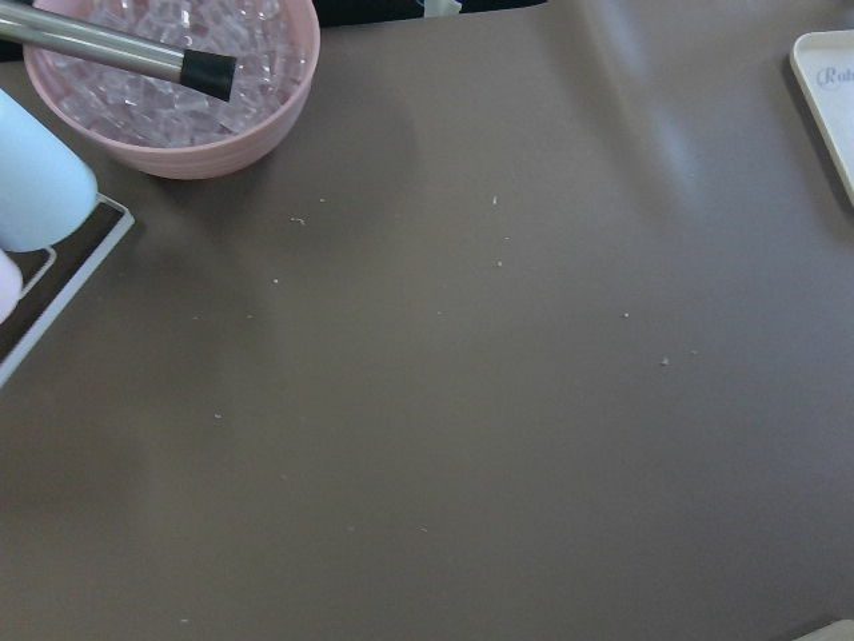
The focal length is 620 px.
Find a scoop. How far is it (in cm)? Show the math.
Position in the image: (206, 72)
Endpoints: (111, 64), (119, 31)
Span in the image = sqrt((119 - 111)^2 + (64 - 31)^2) = 34 px
Physical span: about 2.3 cm
Distance = focal length * physical span / span in the image = 620 * 2.3 / 34 = 41.9 cm
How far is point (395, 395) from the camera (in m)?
0.467
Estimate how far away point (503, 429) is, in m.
0.469
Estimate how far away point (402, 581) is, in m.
0.426
